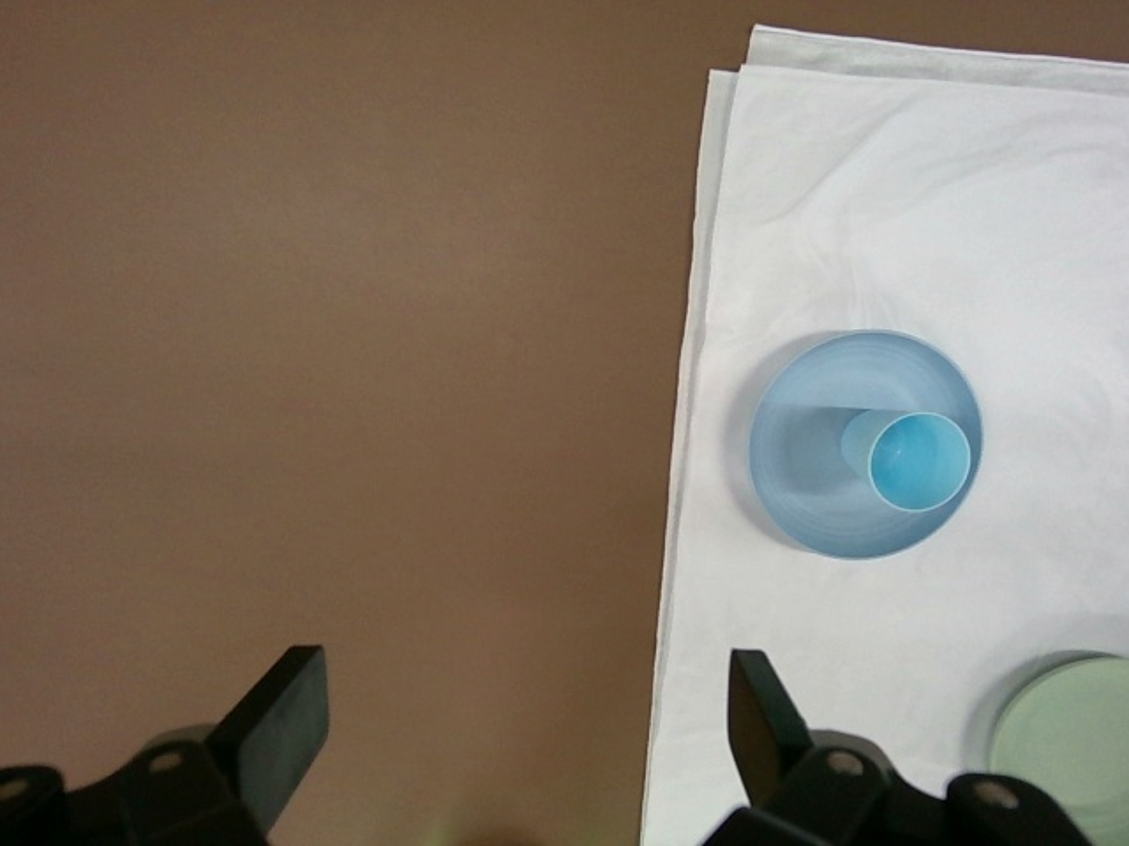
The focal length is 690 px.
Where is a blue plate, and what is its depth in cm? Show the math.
Location: (808, 471)
Opposite edges: (864, 332), (864, 557)
Apparent size = 557 - 332 = 225 px
True size ≈ 19.6 cm
Distance = focal length * true size / apparent size = 690 * 19.6 / 225 = 60.1 cm
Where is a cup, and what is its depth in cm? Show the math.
Location: (918, 460)
Opposite edges: (842, 456), (969, 465)
Apparent size = sqrt((969 - 842)^2 + (465 - 456)^2) = 127 px
True size ≈ 9.6 cm
Distance = focal length * true size / apparent size = 690 * 9.6 / 127 = 52.2 cm
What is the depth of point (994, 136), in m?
0.551
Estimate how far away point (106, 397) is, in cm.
61.4
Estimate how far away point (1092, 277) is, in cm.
56.8
